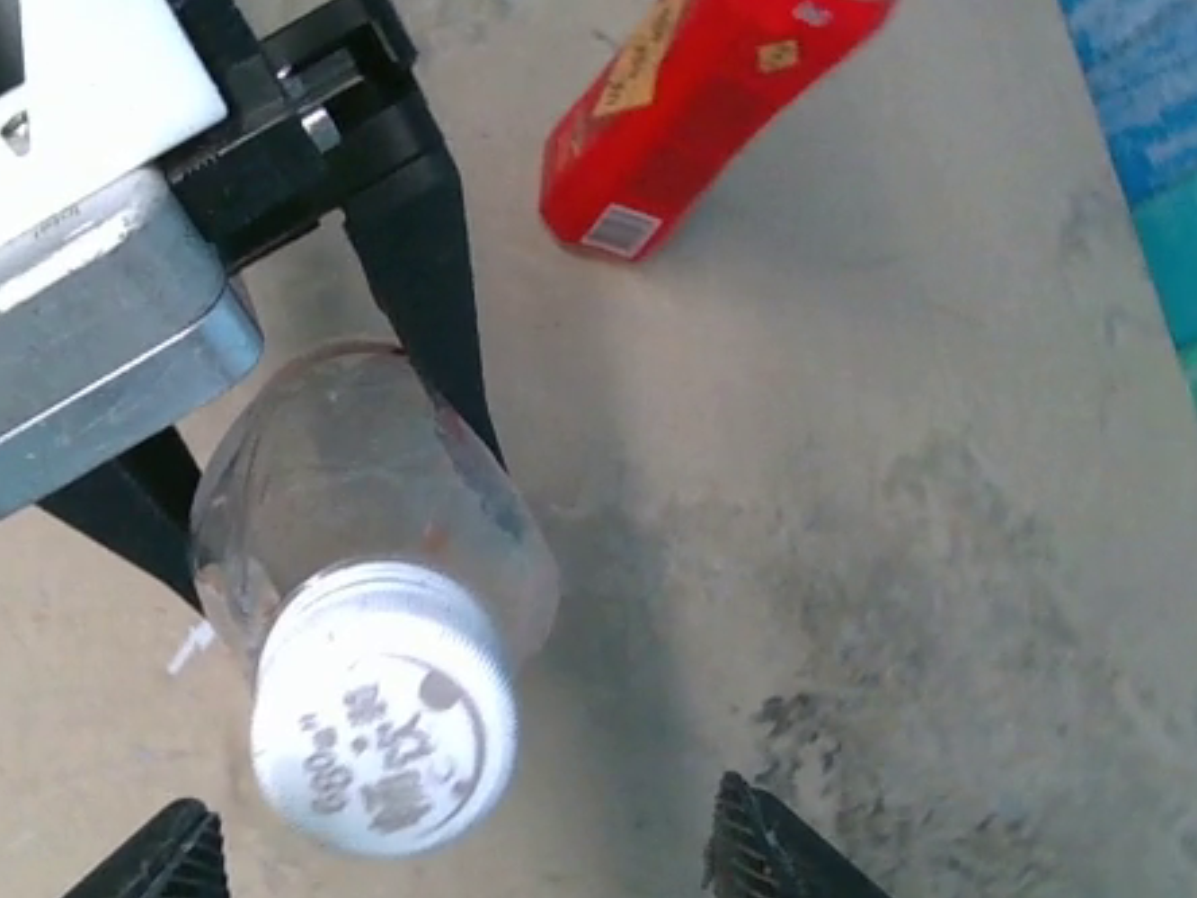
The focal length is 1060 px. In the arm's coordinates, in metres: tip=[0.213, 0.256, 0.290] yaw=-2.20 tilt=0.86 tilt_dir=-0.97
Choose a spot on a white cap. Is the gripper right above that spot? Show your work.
White cap: at (386, 721)
Going straight down, the gripper lands at: (394, 845)
Gap right in the picture ≈ -0.003 m
Gap up in the picture ≈ 0.013 m
Picture right, in the arm's axes = (cos(yaw), sin(yaw)) = (cos(-2.20), sin(-2.20)) = (-0.589, -0.808)
Picture up, in the arm's axes = (-sin(yaw), cos(yaw)) = (0.808, -0.589)
Move = gap right × picture right + gap up × picture up = -0.003 × (-0.589, -0.808) + 0.013 × (0.808, -0.589) = (0.012, -0.005) m
New position = tip + move = (0.213, 0.256) + (0.012, -0.005) = (0.225, 0.251) m
Distance to move = √(0.012² + (-0.005)²) = 0.013 m
Lined up (within 0.02 m)? 0.013 < 0.02, so yes
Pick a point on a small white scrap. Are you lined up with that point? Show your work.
Small white scrap: at (190, 645)
Going straight down, the gripper lands at: (394, 845)
Gap right in the picture ≈ 0.004 m
Gap up in the picture ≈ 0.065 m
Picture right, in the arm's axes = (cos(yaw), sin(yaw)) = (cos(-2.20), sin(-2.20)) = (-0.589, -0.808)
Picture up, in the arm's axes = (-sin(yaw), cos(yaw)) = (0.808, -0.589)
Move = gap right × picture right + gap up × picture up = 0.004 × (-0.589, -0.808) + 0.065 × (0.808, -0.589) = (0.050, -0.042) m
New position = tip + move = (0.213, 0.256) + (0.050, -0.042) = (0.263, 0.214) m
Distance to move = √(0.050² + (-0.042)²) = 0.065 m
Lined up (within 0.02 m)? 0.065 ≥ 0.02, so no
